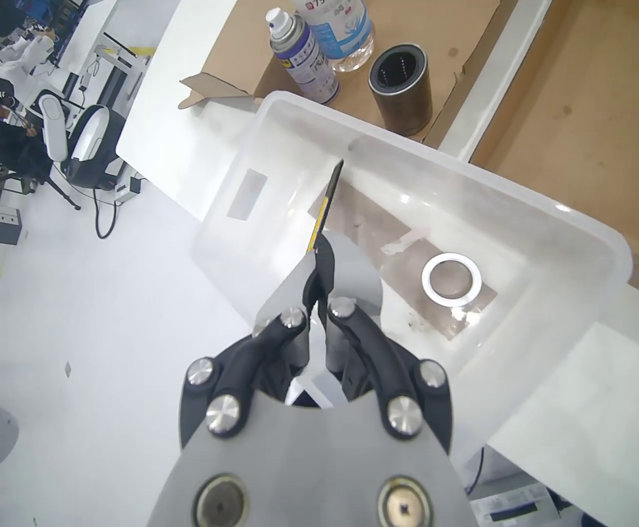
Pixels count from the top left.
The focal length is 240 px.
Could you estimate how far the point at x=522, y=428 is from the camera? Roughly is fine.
19cm
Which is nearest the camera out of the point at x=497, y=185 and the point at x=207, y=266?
the point at x=497, y=185
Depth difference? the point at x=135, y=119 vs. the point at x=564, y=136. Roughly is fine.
37cm
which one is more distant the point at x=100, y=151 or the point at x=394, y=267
the point at x=100, y=151
